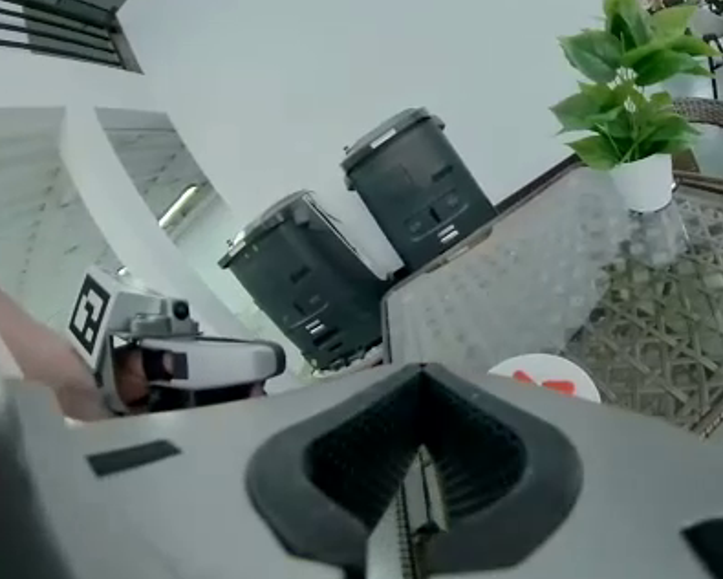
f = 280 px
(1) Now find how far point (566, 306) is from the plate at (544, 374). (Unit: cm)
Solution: 11.7 cm
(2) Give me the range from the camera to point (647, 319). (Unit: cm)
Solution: 20.9 cm
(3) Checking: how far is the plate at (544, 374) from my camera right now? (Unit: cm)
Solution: 25.8 cm
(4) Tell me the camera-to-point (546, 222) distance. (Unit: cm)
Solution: 46.2 cm
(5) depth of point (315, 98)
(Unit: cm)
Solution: 156.2 cm
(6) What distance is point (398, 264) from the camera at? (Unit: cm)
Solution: 202.4 cm
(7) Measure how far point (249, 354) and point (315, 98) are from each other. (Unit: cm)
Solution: 187.7 cm
